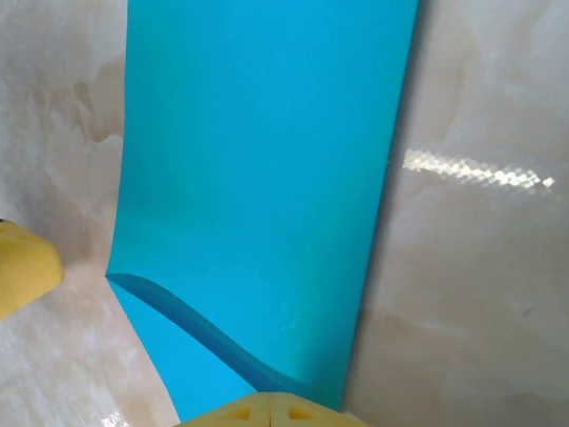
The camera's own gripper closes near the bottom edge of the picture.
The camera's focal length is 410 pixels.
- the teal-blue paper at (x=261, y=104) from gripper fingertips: 7.2cm
